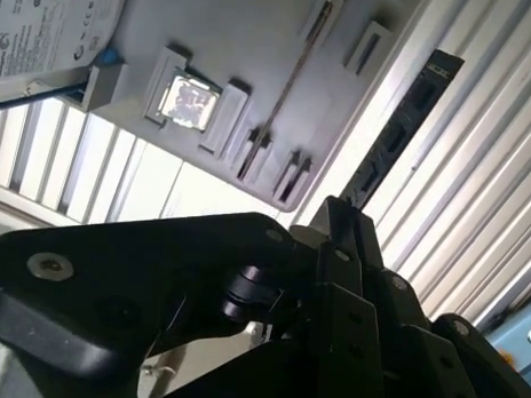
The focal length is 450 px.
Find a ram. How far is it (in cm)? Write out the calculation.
Location: (403, 122)
Endpoints: (351, 202), (450, 55)
Apparent size = √((450 - 351)² + (202 - 55)²) = 177 px
Physical size ≈ 5.6 cm
Distance = focal length · physical size / apparent size = 450 · 5.6 / 177 = 14.2 cm
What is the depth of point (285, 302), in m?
0.112
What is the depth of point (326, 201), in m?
0.156
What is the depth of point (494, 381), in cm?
10.2
